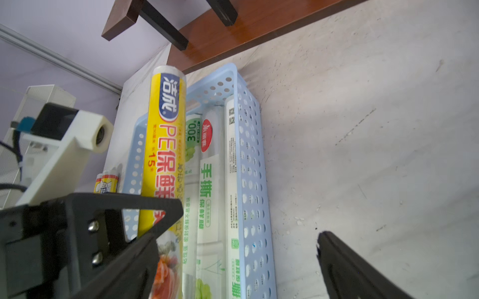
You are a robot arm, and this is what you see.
### Should the TCP slide left or right to align with the light blue basket at (223, 83)? Answer in a sentence.
With respect to the fingers, the light blue basket at (223, 83) is located on the left.

### Approach-axis distance from fingertips to the light blue basket at (223, 83), please. (Unit: meters) Answer in a sentence.
Ignoring sideways offset, the light blue basket at (223, 83) is ahead of the fingertips along the gripper's axis by 0.193 m.

### distance from fingertips to the yellow-labelled plastic wrap roll at (163, 170), in meters? Answer in a sentence.
Measured from the fingertips, the yellow-labelled plastic wrap roll at (163, 170) is 0.102 m away.

### wrist cam: the light blue basket at (223, 83) above or below the jaws' center line, how far
(Unit: meters) Answer in a sentence.
Measured in the wrist cam image, the light blue basket at (223, 83)'s vertical distance from the end effector's aim line is 0.055 m up.

